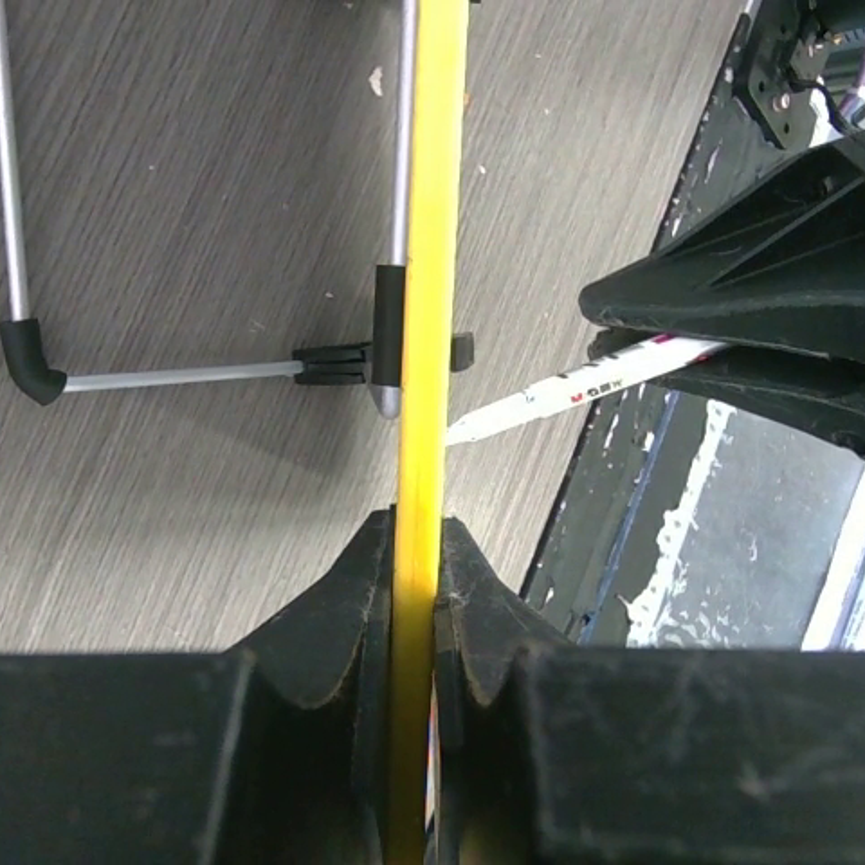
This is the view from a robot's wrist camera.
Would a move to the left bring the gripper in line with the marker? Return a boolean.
false

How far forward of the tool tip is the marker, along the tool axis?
72 millimetres

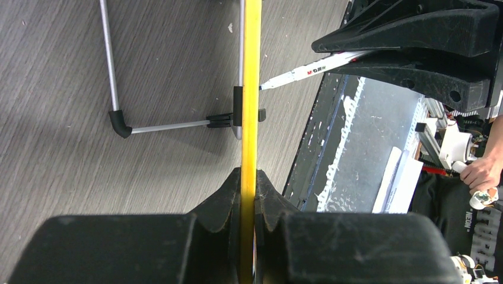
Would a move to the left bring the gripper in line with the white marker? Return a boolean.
false

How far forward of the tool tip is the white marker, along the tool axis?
97 millimetres

